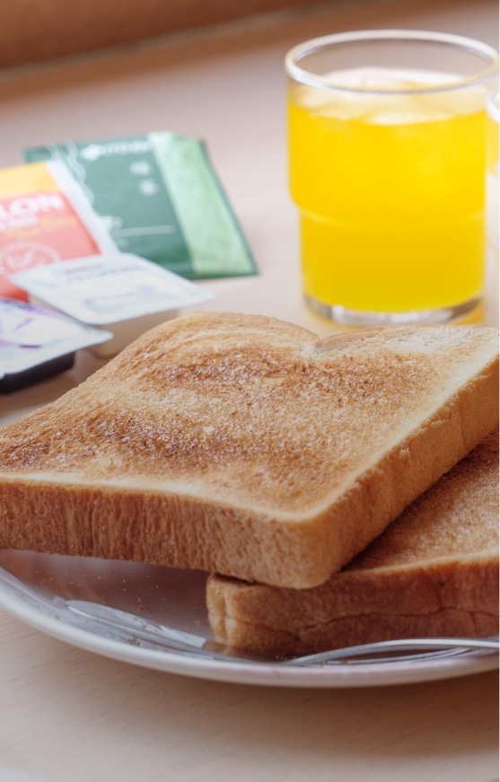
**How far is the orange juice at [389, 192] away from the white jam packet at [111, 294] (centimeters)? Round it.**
roughly 9 cm

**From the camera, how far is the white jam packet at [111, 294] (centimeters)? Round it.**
roughly 47 cm

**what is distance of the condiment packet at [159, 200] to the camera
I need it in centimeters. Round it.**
roughly 55 cm

